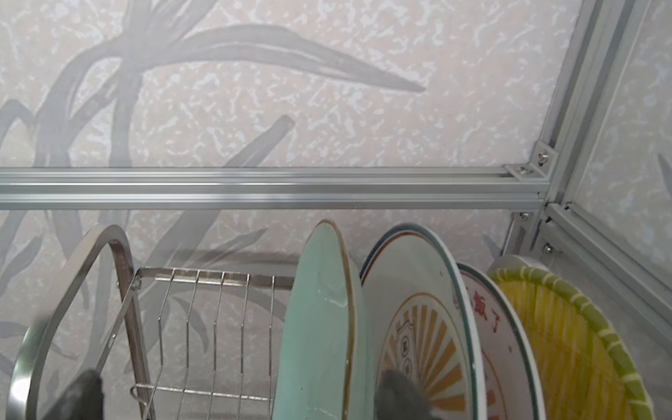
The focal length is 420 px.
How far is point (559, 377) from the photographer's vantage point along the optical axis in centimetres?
29.2

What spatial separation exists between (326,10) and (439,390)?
0.956 ft

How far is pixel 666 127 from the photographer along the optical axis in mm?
407

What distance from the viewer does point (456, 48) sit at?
42.5 cm

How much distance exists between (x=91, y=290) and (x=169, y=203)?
190 millimetres

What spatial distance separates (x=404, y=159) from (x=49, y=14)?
0.378m

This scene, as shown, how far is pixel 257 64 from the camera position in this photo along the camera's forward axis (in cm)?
39.1

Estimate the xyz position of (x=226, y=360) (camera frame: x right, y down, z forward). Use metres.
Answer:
(-0.154, 0.191, 0.593)

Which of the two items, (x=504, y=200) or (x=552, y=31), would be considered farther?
(x=504, y=200)

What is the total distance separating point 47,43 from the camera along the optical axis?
1.088ft

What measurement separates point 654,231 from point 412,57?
237 mm

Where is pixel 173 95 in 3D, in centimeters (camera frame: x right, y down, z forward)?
(-16.1, -10.5, 38.7)

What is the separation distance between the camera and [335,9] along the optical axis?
38.1 centimetres

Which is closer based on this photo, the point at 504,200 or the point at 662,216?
the point at 662,216

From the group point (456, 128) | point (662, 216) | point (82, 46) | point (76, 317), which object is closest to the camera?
point (82, 46)

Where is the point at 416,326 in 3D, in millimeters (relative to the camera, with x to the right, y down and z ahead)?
(46, 67, 303)

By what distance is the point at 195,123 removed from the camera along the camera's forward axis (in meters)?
0.408

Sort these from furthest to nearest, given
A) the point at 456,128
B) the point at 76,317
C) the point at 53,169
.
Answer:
the point at 76,317
the point at 456,128
the point at 53,169

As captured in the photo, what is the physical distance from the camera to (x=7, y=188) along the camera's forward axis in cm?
35.8

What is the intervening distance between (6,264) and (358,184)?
0.420 meters

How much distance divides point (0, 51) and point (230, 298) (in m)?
0.367

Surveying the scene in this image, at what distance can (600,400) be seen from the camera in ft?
0.862

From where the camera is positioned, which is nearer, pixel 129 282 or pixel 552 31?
pixel 129 282
